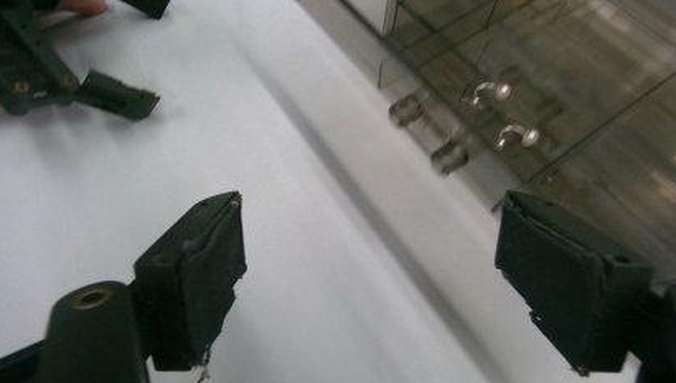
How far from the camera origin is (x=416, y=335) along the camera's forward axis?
0.612ft

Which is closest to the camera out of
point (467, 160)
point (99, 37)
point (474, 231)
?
point (467, 160)

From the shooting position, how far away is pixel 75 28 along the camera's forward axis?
0.273m

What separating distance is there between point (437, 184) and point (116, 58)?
0.245m

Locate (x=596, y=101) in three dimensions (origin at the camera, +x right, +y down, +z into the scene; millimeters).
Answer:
(176, -61, 241)

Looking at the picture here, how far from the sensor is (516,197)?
0.091m

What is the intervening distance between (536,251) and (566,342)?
0.064ft

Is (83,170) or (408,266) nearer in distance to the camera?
(408,266)

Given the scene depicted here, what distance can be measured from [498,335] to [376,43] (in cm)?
15.8

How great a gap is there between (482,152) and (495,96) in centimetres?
14.0

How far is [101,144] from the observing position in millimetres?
231

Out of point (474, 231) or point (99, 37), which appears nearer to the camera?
point (474, 231)

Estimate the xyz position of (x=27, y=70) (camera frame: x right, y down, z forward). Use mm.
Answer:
(-162, -63, 187)

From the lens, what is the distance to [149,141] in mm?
232

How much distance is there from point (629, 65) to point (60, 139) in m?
0.393

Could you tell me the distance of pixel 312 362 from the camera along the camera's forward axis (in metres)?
0.181

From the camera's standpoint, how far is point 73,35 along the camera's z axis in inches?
10.66

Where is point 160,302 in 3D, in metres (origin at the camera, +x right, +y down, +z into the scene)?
(-0.032, 0.020, 0.065)

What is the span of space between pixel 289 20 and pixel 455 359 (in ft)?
0.845

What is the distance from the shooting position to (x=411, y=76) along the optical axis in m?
0.131

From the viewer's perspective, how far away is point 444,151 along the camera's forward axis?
0.425 ft

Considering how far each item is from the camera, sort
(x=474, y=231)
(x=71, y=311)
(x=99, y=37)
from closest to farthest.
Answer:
(x=71, y=311)
(x=474, y=231)
(x=99, y=37)

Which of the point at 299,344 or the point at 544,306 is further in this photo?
the point at 299,344
